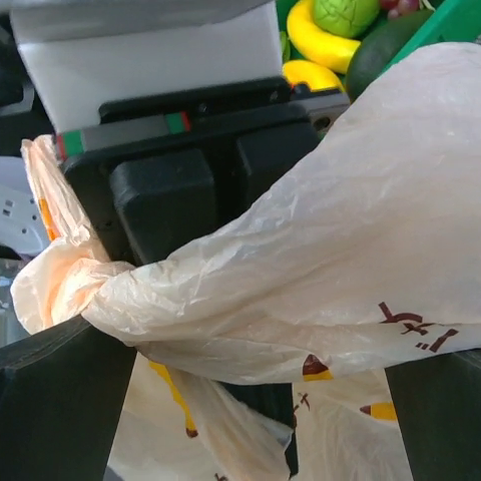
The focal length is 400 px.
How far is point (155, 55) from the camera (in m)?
0.089
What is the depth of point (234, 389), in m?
0.123
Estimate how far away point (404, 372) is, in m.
0.114
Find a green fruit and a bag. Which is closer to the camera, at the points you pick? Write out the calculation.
Green fruit: at (346, 19), depth: about 37.9 cm
Bag: at (428, 234), depth: about 8.4 cm
Compare the depths: 8.4 < 37.9
Closer to the camera: bag
